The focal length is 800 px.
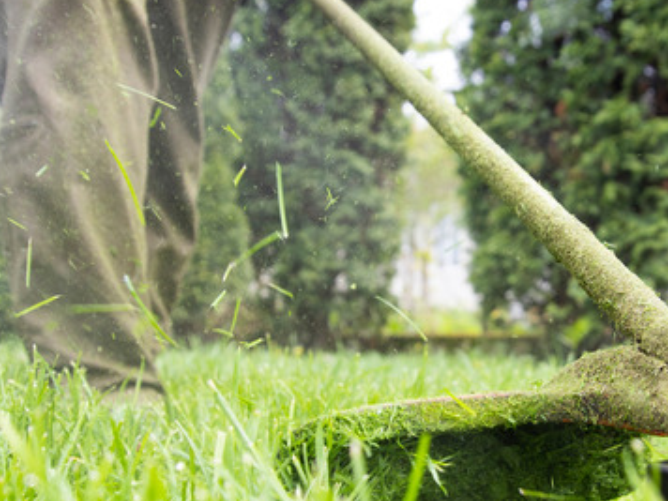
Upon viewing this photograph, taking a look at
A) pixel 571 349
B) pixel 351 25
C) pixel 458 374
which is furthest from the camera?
pixel 571 349

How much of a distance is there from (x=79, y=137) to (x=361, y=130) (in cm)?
426

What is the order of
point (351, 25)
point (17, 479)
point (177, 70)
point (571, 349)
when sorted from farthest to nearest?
point (571, 349)
point (177, 70)
point (351, 25)
point (17, 479)

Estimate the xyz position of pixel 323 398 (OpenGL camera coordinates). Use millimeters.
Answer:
(-18, -322, -1744)

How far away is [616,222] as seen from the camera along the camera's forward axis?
4.57 m

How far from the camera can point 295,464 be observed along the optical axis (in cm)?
117

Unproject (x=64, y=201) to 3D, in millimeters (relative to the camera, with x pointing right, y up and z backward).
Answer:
(-559, 101, -1821)

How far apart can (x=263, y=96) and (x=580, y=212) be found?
2.70 meters

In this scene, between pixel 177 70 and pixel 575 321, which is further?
pixel 575 321

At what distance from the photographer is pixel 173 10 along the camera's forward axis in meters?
2.17

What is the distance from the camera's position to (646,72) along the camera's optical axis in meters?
4.73

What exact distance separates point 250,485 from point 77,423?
40 cm

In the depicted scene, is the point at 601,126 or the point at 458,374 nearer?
the point at 458,374

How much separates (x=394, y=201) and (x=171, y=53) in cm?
447

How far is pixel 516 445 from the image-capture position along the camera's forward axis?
1256 millimetres

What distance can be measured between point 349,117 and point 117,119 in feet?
13.8

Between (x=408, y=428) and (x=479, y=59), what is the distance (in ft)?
15.1

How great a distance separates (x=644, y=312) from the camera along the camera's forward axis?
3.72ft

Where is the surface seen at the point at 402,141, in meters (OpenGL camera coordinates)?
(0.56, 0.87, -6.42)

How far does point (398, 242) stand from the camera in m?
6.26

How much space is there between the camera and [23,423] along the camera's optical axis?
4.59 ft

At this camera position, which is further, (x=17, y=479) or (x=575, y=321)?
(x=575, y=321)

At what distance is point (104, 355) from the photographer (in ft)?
6.24
